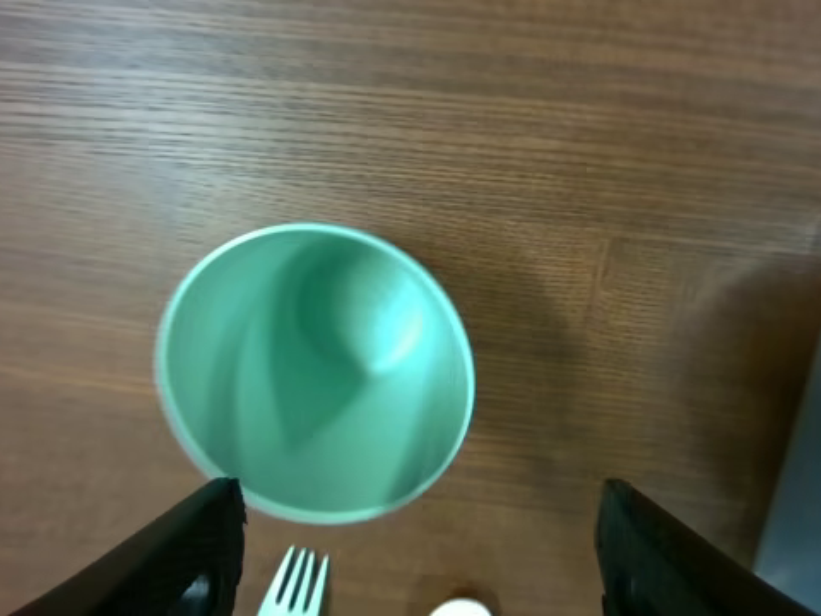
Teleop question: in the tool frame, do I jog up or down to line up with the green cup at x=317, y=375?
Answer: down
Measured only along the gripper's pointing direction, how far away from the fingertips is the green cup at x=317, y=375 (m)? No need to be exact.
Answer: 0.11 meters
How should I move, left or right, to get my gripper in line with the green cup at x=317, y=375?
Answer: left
